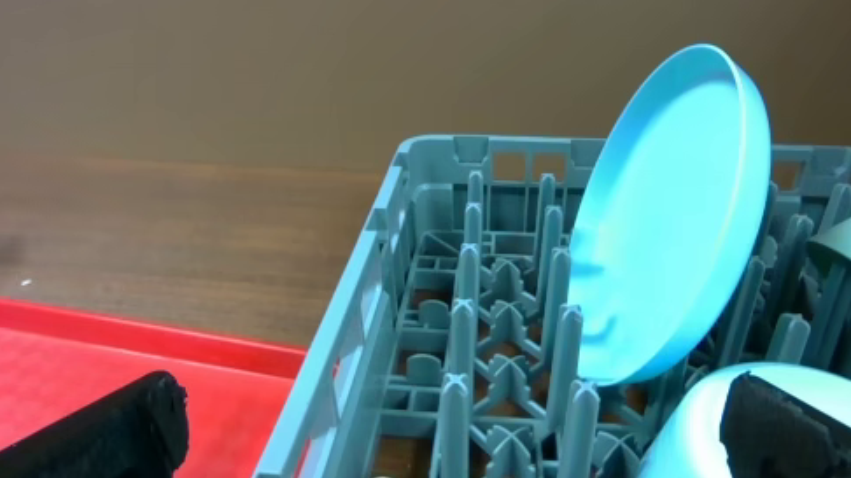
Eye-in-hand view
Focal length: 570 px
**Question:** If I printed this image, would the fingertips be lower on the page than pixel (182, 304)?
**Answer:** Yes.

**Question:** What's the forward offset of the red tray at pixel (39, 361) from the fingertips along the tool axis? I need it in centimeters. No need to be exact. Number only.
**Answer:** 22

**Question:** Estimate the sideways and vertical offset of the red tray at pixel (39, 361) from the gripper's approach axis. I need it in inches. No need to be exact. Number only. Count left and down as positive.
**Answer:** (11, 7)

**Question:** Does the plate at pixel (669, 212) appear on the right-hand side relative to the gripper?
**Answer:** Yes.

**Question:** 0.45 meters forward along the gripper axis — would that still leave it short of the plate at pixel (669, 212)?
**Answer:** No.

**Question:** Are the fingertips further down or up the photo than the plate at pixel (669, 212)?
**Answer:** Down.

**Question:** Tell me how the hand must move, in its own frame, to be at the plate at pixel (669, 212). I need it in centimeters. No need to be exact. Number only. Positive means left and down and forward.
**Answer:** (-12, 7, 22)

